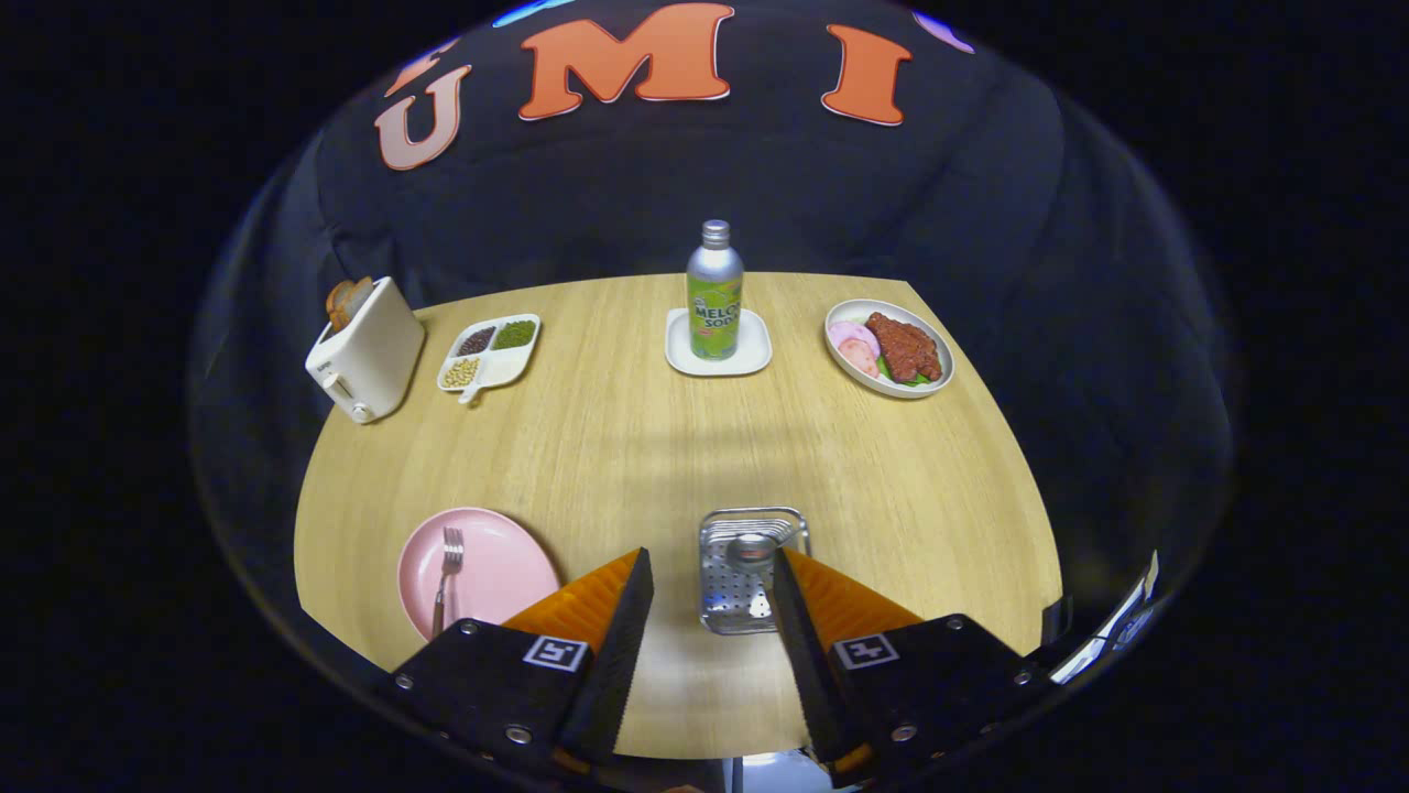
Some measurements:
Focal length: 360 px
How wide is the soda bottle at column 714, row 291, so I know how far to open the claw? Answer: To grasp the soda bottle at column 714, row 291, the gripper must open about 5.7 centimeters.
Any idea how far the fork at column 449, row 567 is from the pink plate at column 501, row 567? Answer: The real-world distance between the fork at column 449, row 567 and the pink plate at column 501, row 567 is approximately 6.8 centimeters.
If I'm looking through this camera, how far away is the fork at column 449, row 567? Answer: In this image, the depth of the fork at column 449, row 567 is roughly 26.4 centimeters.
